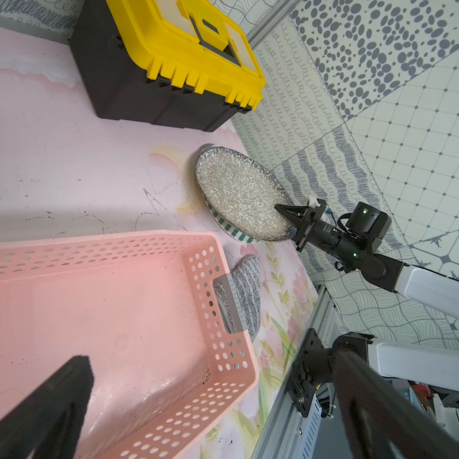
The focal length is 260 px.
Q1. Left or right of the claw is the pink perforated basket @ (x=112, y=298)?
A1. I'm going with left.

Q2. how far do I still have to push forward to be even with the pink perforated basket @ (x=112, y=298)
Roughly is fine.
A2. Close to 19 cm.

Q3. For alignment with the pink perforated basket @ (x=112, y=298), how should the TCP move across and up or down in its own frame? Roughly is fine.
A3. It's 13 cm to the left and 14 cm down in the gripper's frame.

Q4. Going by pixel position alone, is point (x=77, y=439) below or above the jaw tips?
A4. In the photo, point (x=77, y=439) is below the jaw tips.

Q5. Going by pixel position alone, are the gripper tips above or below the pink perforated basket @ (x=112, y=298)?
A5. In the picture, the gripper tips are below the pink perforated basket @ (x=112, y=298).

